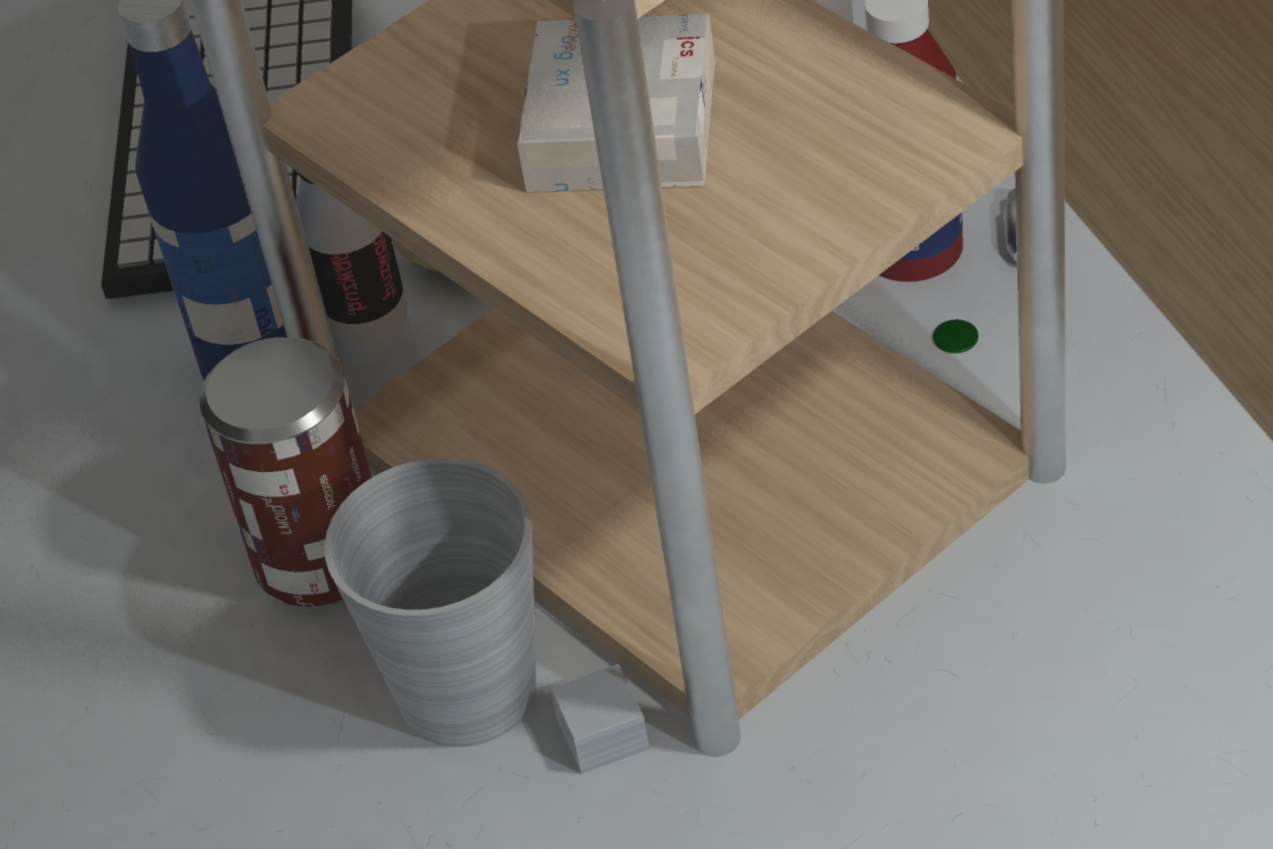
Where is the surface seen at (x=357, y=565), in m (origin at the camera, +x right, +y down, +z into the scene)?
(-0.122, 0.062, 1.220)

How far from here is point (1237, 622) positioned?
1.24 metres

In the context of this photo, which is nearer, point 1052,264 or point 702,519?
point 702,519

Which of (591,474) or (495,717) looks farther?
(591,474)

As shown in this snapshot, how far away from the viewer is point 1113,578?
4.168 ft

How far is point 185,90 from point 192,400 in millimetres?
193

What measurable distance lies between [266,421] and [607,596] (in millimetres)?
177

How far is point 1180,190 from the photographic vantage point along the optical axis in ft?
9.23

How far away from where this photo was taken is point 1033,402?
4.189 feet

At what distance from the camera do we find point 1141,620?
125.1cm

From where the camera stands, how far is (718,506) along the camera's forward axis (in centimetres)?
130.8

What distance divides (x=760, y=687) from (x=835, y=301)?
20.2 centimetres

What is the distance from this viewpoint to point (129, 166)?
1529mm

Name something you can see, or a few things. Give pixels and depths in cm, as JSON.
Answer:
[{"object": "can", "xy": [285, 458], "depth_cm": 123.5}, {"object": "box", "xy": [566, 110], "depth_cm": 116.7}]

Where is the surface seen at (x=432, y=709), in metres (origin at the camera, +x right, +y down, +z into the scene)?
(-0.090, 0.125, 1.222)

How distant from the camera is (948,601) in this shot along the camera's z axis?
127.2 cm

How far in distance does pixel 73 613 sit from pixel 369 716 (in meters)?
0.17

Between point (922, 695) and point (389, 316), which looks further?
point (389, 316)
